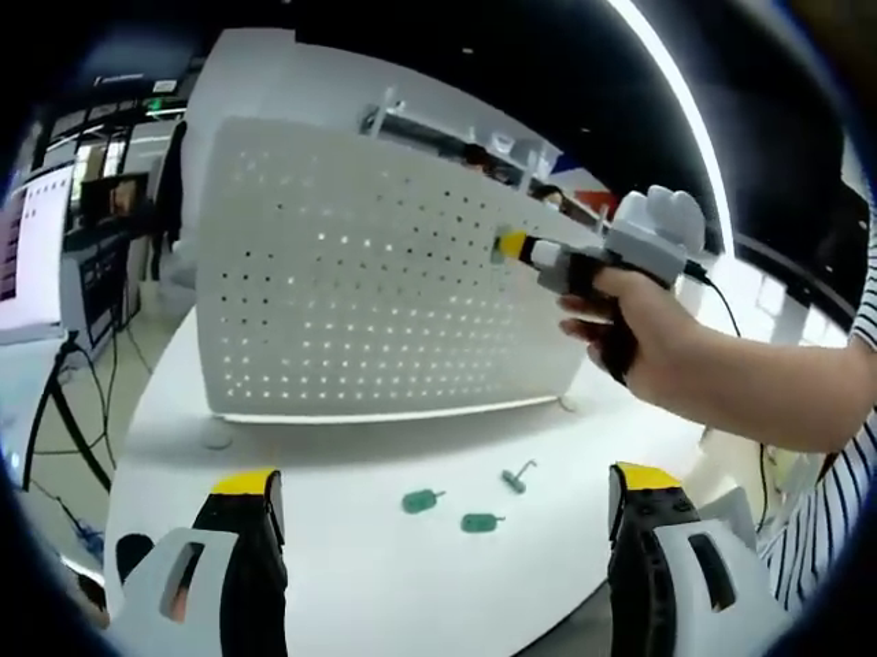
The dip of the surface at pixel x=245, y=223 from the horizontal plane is 90 deg.
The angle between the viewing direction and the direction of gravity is 69 deg.
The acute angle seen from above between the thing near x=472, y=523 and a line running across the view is 3 deg.
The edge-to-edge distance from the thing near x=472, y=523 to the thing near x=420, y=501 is 3.8 cm.
